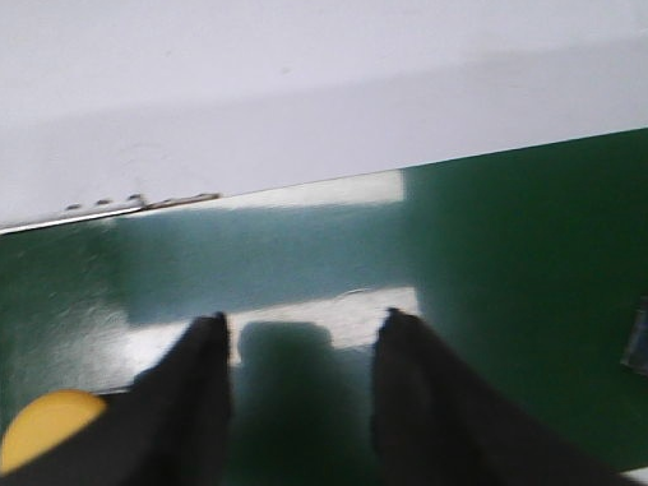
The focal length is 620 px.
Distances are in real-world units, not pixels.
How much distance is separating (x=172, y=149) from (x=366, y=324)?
15.9 cm

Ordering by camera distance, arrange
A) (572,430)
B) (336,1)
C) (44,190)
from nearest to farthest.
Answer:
(572,430)
(44,190)
(336,1)

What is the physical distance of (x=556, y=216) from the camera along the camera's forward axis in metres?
0.290

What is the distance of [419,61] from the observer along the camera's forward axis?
1.223ft

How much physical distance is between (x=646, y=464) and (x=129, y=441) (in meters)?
0.265

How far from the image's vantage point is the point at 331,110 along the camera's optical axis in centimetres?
36.6

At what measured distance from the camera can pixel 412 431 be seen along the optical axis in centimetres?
10.1

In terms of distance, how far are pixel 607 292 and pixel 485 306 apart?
5.5 centimetres

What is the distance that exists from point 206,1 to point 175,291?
19.4 cm

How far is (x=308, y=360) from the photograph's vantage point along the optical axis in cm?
27.7

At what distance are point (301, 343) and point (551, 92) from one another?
0.217m

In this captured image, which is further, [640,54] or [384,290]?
[640,54]

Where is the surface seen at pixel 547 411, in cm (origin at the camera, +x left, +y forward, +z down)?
(-9.6, 27.7, 7.2)

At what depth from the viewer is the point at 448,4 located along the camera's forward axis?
0.380 metres

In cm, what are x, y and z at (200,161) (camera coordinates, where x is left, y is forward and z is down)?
(7.1, 35.7, -4.7)

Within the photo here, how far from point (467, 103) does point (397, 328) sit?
0.277 metres

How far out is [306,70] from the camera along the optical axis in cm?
36.9

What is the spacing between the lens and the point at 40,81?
36.1 cm

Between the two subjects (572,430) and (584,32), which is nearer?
(572,430)

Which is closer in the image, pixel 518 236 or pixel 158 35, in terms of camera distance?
pixel 518 236

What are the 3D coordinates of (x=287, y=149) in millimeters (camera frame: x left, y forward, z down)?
(21, 360, -54)

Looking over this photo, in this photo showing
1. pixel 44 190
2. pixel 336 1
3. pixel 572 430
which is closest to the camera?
pixel 572 430

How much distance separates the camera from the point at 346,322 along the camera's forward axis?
0.280 m
